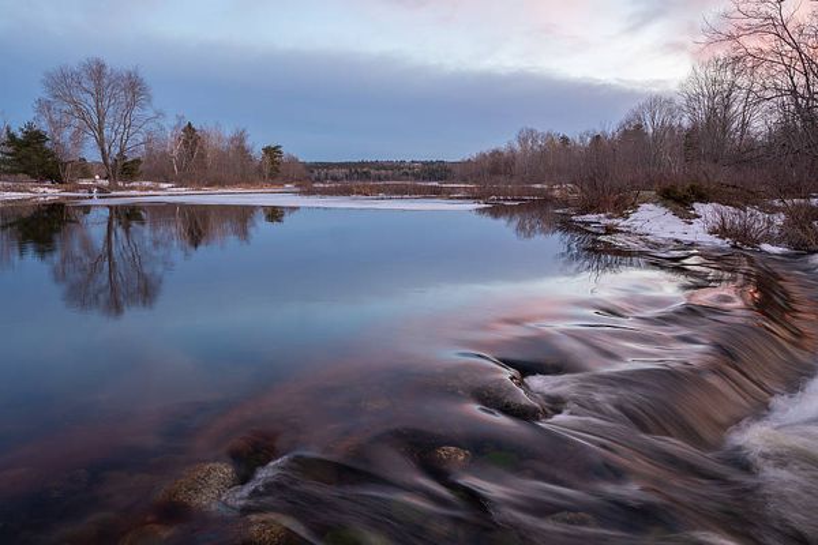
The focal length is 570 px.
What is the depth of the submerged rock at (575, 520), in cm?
365.6
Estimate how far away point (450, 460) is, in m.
4.262
